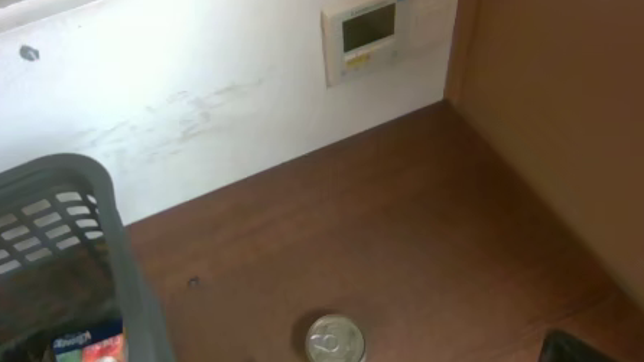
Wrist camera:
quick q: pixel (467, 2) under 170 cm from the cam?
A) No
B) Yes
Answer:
B
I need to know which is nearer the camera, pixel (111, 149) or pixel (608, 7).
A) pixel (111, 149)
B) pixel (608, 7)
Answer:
B
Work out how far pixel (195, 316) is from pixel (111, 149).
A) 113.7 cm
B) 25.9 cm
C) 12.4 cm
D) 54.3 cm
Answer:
B
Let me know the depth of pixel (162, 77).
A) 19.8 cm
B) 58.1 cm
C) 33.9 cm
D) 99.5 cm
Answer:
B
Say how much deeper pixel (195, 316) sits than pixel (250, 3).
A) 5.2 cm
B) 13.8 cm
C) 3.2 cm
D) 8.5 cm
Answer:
D
